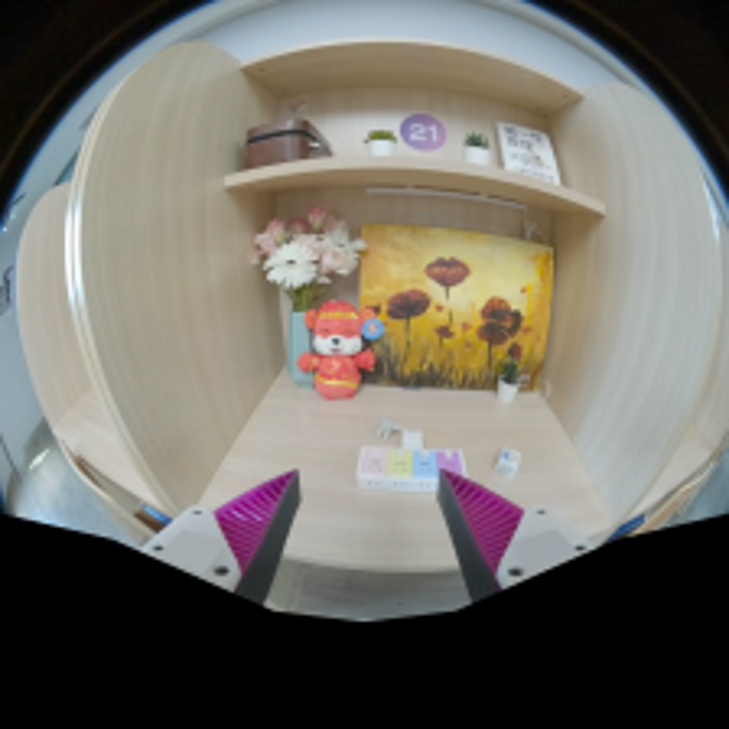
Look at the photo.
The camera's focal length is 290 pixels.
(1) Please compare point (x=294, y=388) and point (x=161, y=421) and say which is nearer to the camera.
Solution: point (x=161, y=421)
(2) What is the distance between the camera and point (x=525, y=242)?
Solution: 58 cm
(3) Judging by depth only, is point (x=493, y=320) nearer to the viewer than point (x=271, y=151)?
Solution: no
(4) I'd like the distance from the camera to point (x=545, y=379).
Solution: 67 cm
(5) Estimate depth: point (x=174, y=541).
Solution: 7 cm
